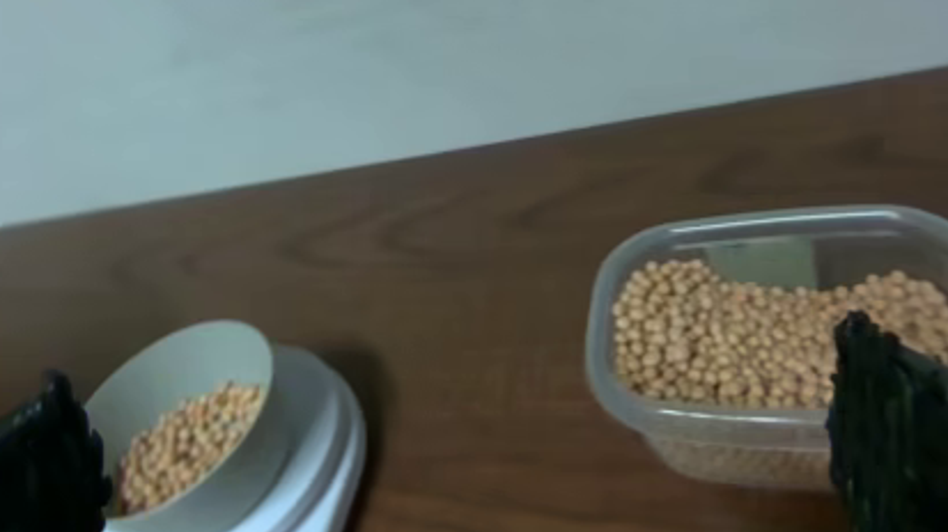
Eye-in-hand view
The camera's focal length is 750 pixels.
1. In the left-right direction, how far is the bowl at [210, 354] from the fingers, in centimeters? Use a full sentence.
With respect to the gripper tips, the lateral displacement of the bowl at [210, 354] is 13.0 cm to the left.
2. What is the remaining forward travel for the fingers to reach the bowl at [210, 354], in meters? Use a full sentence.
To be level with the bowl at [210, 354], the gripper must still advance 0.265 m.
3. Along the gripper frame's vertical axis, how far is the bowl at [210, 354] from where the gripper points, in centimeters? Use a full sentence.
The TCP, moving up or down in the gripper's own frame to center on the bowl at [210, 354], needs to go 20.5 cm down.
